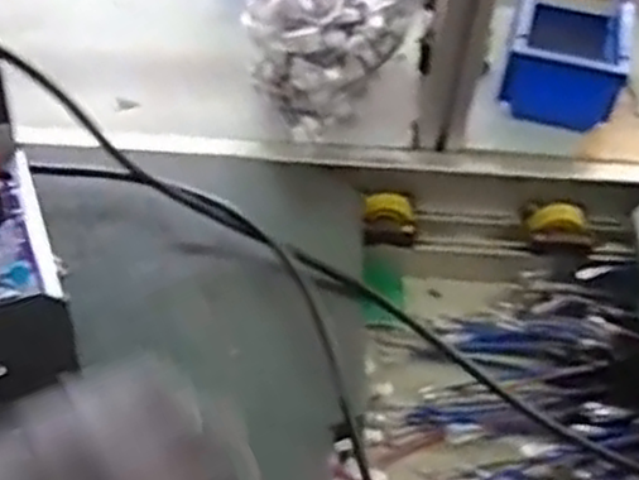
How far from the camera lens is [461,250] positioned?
0.836 meters

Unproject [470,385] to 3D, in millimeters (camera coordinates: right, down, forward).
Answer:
(117, 114, 748)

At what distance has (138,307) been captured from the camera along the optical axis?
699 millimetres

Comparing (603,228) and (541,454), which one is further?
(603,228)

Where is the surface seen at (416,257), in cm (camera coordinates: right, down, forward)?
(8.4, 1.5, 84.1)

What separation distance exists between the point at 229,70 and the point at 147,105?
8.3 cm

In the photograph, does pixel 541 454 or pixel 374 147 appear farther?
pixel 374 147

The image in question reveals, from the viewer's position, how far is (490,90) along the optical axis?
0.896 metres

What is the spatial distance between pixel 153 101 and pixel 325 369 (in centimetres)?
34.0

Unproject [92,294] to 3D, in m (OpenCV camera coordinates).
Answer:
(-0.166, 0.040, 0.703)

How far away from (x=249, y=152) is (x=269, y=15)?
0.120 m

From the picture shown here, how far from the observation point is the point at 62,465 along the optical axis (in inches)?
15.55

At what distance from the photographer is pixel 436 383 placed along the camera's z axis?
75.4cm

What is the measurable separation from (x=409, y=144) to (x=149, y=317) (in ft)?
0.948

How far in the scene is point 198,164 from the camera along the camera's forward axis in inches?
32.70

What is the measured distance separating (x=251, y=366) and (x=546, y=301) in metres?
0.266

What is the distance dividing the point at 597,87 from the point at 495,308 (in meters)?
0.210

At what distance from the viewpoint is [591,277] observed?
80.2 centimetres

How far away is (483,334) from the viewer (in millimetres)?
779

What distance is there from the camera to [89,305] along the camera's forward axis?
0.695m

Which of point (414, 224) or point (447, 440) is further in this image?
point (414, 224)
